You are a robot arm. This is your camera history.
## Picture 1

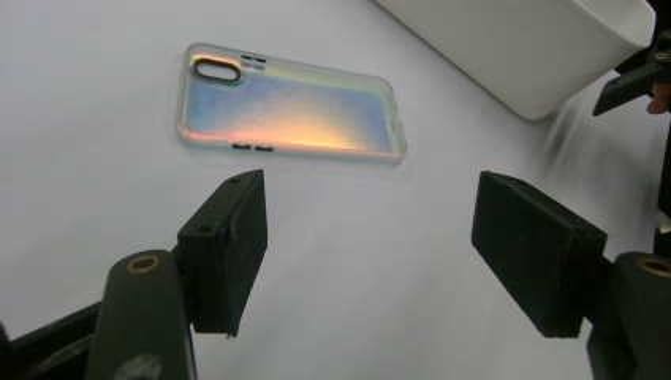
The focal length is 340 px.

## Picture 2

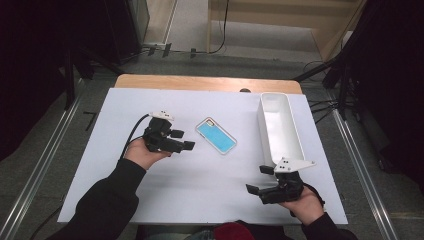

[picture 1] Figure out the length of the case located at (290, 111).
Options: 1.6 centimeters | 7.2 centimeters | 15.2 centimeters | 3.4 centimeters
15.2 centimeters

